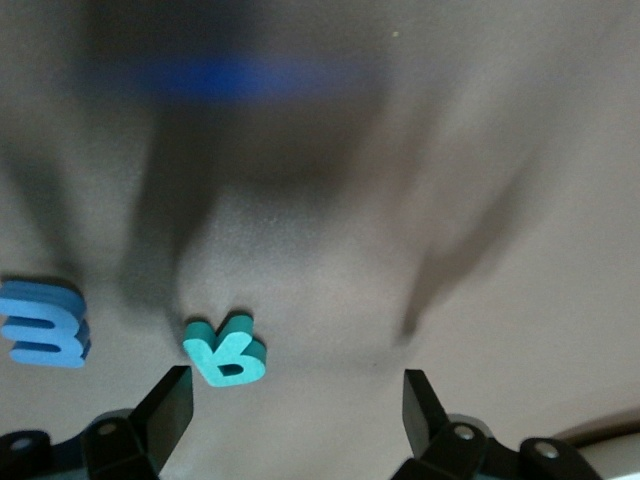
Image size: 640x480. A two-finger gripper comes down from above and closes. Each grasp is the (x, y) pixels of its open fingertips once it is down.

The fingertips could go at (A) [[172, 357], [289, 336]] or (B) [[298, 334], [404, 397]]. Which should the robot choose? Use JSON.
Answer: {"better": "A", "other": "misses"}

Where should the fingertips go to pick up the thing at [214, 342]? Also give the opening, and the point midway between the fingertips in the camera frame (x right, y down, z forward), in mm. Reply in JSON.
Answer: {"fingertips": [[171, 357], [290, 338]], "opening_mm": 48, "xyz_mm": [-36, 40, 150]}

